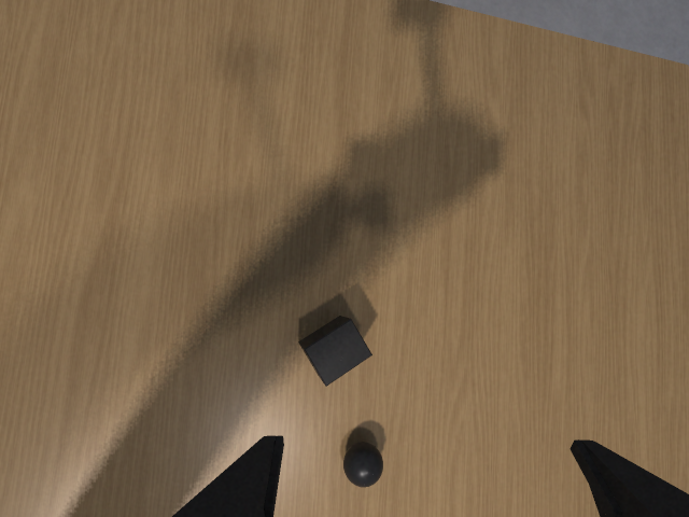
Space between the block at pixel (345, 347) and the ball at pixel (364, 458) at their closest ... 0.08 meters
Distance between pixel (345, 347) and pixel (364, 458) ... 0.11 meters
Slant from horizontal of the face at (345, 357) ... 0°
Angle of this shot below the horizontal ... 77°
